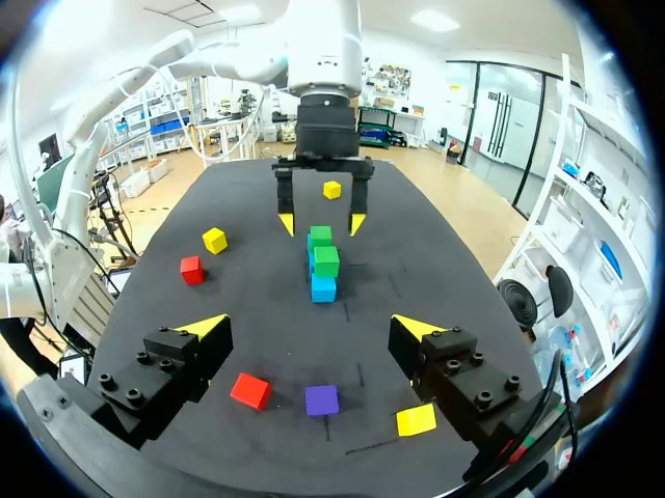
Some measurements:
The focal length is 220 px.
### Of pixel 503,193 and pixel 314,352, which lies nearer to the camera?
pixel 314,352

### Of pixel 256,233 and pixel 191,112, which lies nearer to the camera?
pixel 256,233

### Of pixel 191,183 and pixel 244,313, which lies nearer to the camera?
pixel 244,313

